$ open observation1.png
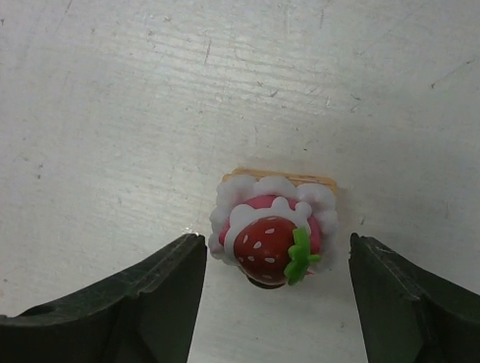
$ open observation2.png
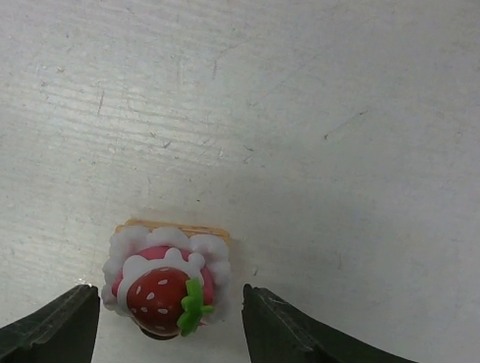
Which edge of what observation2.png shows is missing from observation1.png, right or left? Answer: Right.
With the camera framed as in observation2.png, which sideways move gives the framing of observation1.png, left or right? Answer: Left.
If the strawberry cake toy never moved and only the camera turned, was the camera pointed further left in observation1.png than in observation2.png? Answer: Yes.
